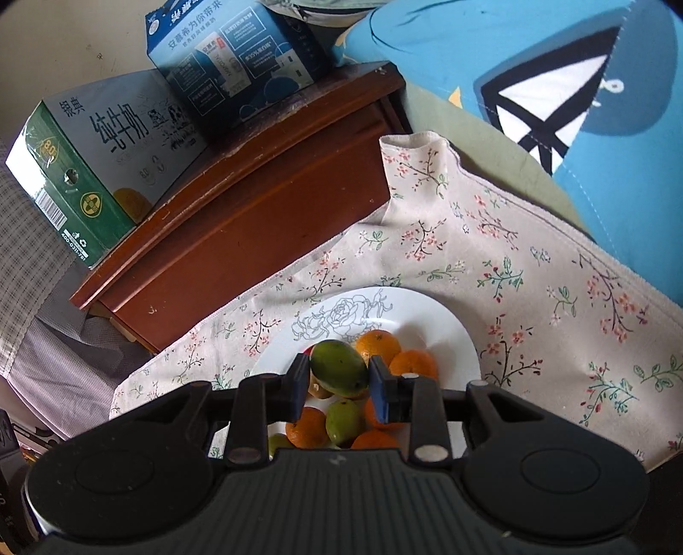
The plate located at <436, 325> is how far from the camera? 9.1 in
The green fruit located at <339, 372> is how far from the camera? 5.4 in
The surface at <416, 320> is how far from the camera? 9.7 in
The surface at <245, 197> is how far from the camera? 12.4 in
